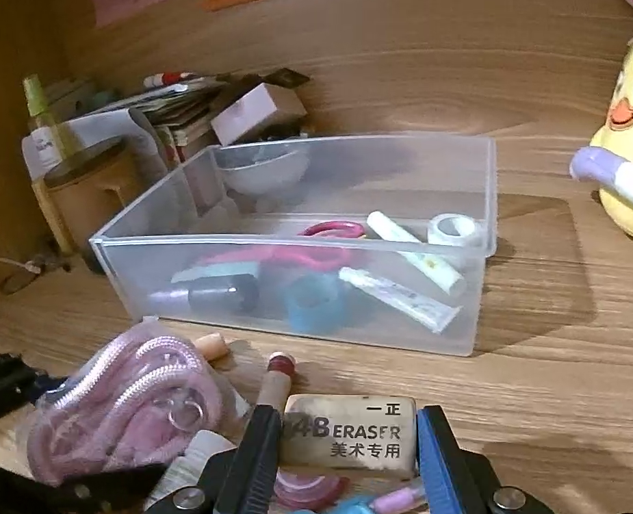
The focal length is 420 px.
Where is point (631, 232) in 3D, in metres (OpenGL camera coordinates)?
(0.232, 0.027, -0.251)

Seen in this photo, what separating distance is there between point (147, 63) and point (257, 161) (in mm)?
251

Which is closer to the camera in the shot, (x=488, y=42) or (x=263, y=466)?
(x=263, y=466)

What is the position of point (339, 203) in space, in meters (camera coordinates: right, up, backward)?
(0.019, 0.047, -0.370)

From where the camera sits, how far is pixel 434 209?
0.34m

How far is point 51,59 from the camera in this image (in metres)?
0.47

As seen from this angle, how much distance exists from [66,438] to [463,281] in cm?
22.2

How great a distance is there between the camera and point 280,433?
108 millimetres

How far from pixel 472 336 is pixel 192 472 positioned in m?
0.15

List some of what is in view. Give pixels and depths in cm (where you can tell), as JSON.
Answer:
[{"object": "wooden desk", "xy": [592, 408], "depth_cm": 16.9}, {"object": "blue tape ring", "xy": [315, 304]}, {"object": "tan eraser", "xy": [351, 436], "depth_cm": 10.8}, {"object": "white tape roll", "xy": [456, 230], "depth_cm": 28.9}, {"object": "dark cylinder", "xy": [223, 296], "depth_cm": 25.9}]

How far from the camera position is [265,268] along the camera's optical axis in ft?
0.76

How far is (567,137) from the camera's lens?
1.170ft

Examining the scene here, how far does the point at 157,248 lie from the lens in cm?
25.1

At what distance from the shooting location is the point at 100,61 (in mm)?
489

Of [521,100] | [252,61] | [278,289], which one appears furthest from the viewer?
[252,61]

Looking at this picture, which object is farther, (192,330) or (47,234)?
(47,234)

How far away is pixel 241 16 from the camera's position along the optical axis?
0.41 m

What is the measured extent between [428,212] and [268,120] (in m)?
0.18
